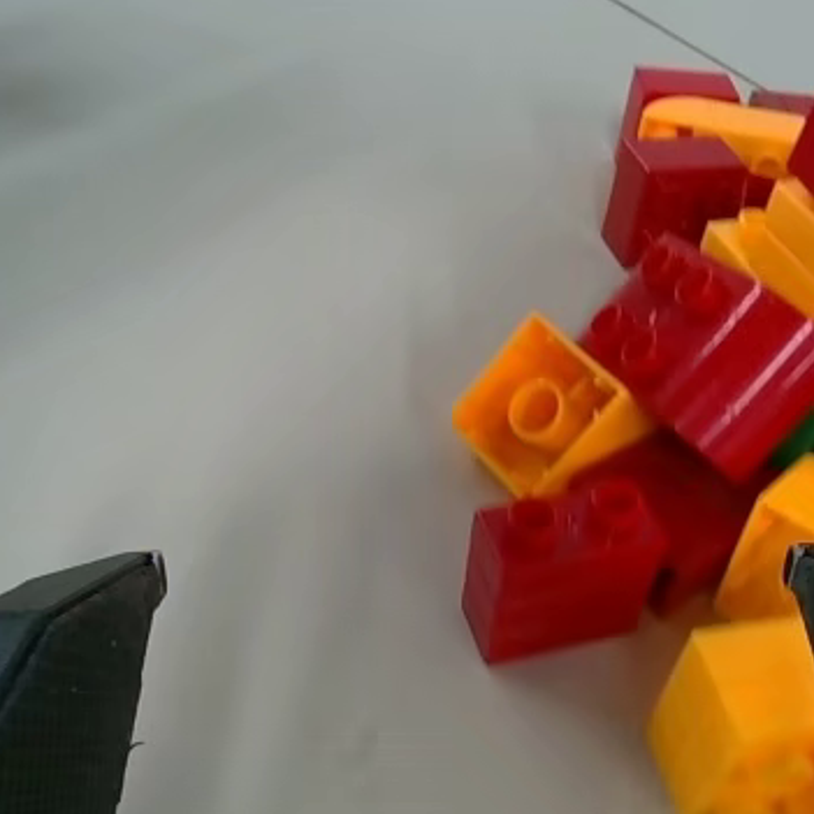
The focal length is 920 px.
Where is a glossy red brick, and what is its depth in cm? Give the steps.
Location: (562, 567)
Edges: (464, 591), (663, 546)
Apparent span = √((663 - 464)² + (591 - 546)²) = 204 px
True span ≈ 3.6 cm
Distance = focal length × true span / apparent span = 920 × 3.6 / 204 = 16.2 cm
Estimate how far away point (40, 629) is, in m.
0.075
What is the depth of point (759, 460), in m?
0.167
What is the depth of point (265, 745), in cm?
15.6
